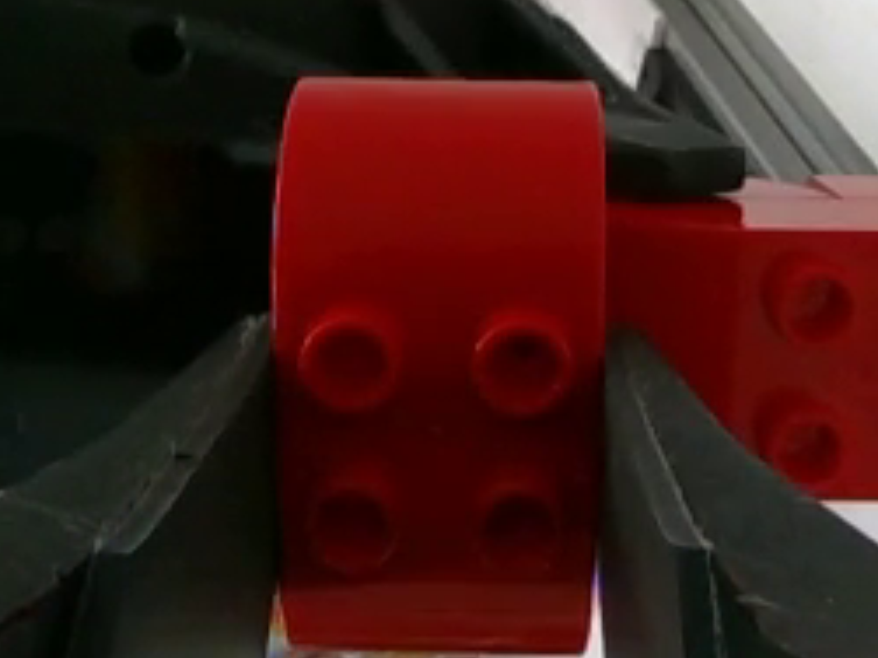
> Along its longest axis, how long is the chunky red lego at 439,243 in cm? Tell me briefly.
5.6 cm end to end.
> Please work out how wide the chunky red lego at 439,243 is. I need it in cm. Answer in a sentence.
My estimate is 3.0 cm.
